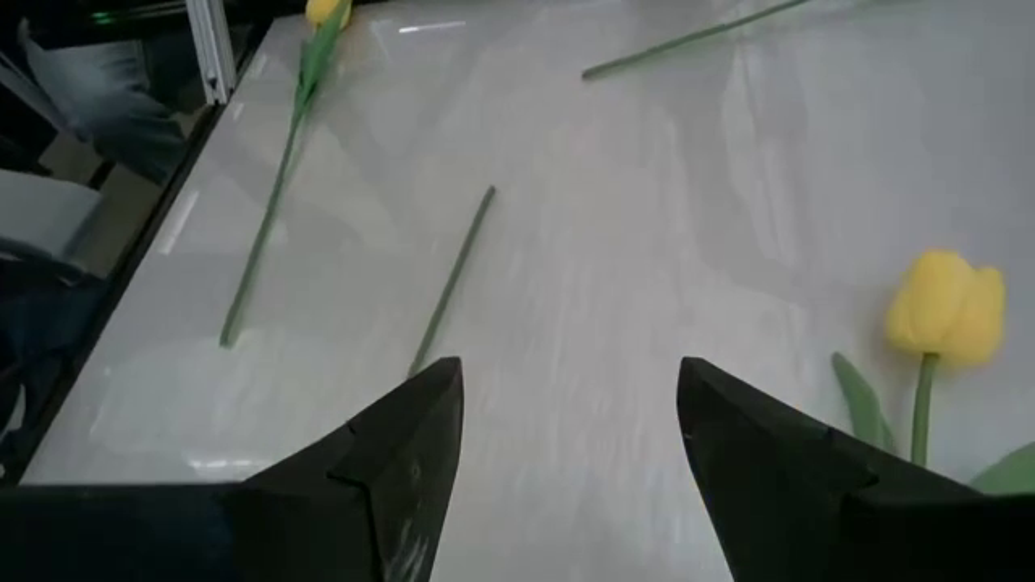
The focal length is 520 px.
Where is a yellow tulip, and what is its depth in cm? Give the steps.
Location: (943, 322)
Opposite edges: (936, 353), (962, 258)
Apparent span = sqrt((962 - 936)^2 + (353 - 258)^2) = 98 px
Physical span: about 4.0 cm
Distance from the camera = focal length * physical span / apparent span = 520 * 4.0 / 98 = 21.2 cm
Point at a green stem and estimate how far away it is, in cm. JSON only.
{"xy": [620, 63], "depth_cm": 35.0}
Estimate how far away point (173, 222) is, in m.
0.371
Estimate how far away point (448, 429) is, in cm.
9.0
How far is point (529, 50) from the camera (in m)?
0.378
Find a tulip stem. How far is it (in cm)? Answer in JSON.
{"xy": [922, 409], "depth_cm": 20.2}
